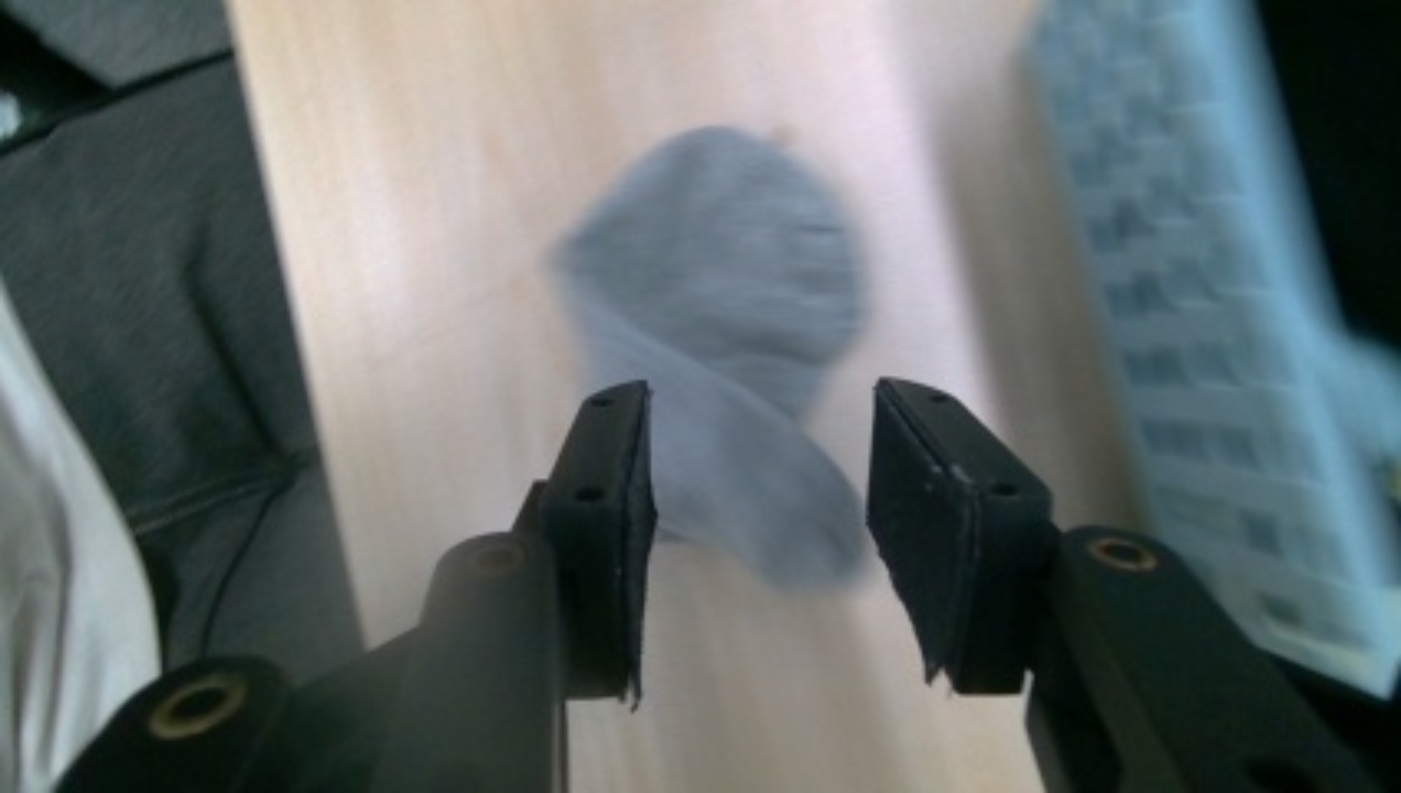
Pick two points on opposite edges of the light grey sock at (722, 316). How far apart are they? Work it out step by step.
Actual size ≈ 12.3 cm
Edges: (673, 141), (797, 583)
Size in pixels = sqrt((797 - 673)^2 + (583 - 141)^2) = 459 px
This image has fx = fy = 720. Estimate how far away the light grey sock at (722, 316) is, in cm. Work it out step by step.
Distance = focal length * actual size / size in pixels = 720 * 12.3 / 459 = 19.3 cm
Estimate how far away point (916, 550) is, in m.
0.088
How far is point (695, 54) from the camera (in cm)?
19.5
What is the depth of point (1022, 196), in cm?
18.1
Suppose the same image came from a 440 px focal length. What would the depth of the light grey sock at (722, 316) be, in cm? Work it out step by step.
Distance = focal length * actual size / size in pixels = 440 * 12.3 / 459 = 11.8 cm
